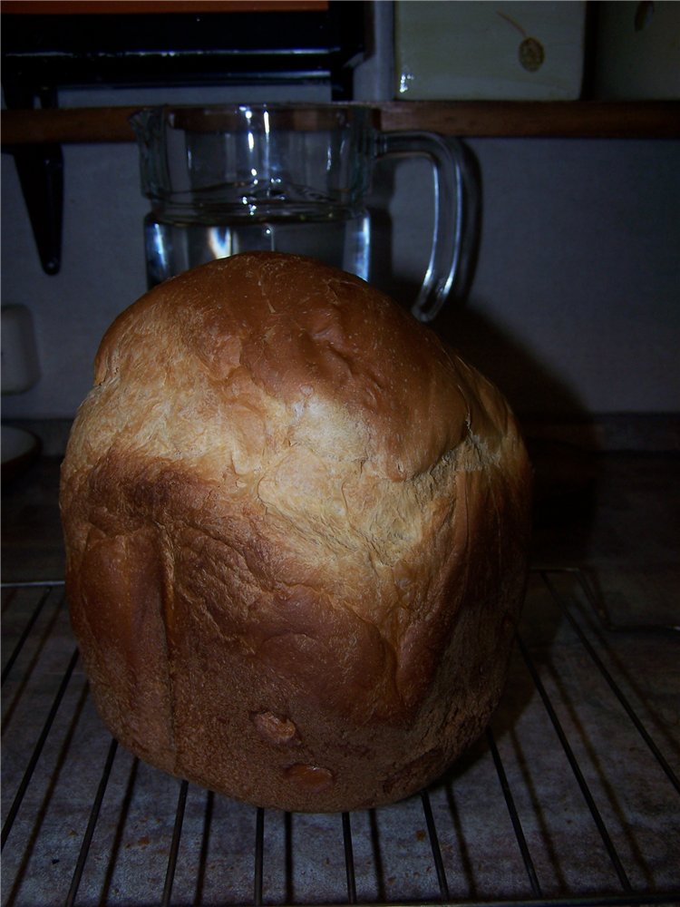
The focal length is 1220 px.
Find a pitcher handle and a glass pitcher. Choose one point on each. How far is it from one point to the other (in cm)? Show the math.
Pitcher handle: at (442, 213), depth ≈ 59.6 cm
Glass pitcher: at (283, 188), depth ≈ 56.4 cm
Difference across the image ≈ 7.7 cm
Depth difference = 59.6 − 56.4 = 3.2 cm
Total distance = √(difference across the image² + depth difference²) = √(7.7² + 3.2²) = 8.3 cm
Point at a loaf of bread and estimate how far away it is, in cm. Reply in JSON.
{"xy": [291, 539], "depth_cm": 37.8}
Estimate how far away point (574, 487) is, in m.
0.641
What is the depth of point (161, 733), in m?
0.414
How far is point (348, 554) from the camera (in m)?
0.380
